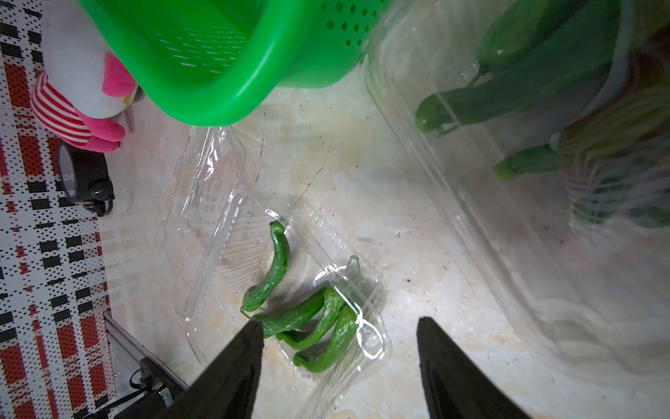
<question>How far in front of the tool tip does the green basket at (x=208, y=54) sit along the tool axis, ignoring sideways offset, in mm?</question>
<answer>100 millimeters</answer>
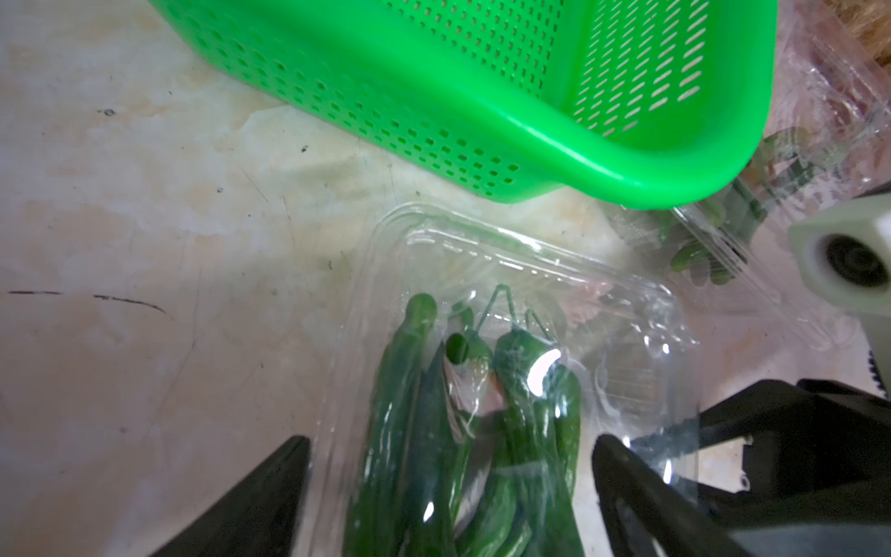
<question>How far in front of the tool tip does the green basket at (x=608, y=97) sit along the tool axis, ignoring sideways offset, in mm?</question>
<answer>122 millimeters</answer>
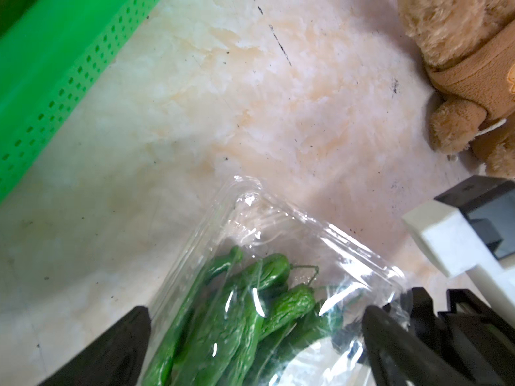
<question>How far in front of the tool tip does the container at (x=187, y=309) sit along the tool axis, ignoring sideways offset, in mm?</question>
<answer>27 millimeters</answer>
